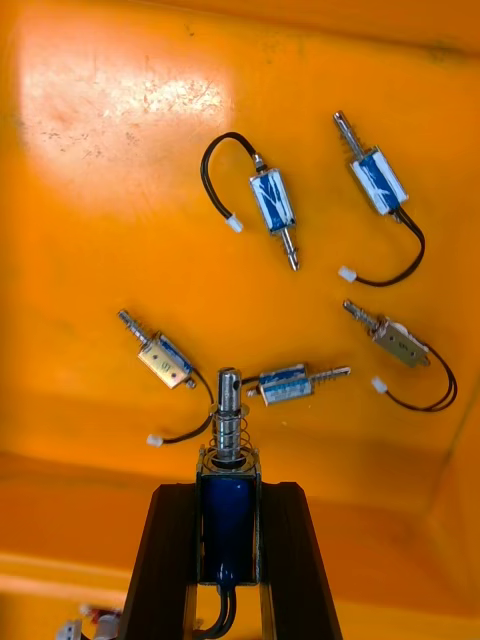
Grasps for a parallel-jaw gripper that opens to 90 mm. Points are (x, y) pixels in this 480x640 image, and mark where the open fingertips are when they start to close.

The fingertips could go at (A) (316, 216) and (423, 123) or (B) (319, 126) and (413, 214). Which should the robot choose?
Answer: A

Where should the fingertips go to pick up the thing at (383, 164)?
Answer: [[343, 208], [411, 165]]

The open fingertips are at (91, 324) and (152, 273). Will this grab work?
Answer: No

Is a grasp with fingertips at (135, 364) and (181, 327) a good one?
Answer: Yes

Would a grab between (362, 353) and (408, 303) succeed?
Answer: Yes

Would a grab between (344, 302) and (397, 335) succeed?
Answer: No

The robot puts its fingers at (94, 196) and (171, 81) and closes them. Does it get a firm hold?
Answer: No

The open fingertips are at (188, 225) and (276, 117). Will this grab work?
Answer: Yes

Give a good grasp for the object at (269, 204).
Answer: [[225, 246], [301, 160]]

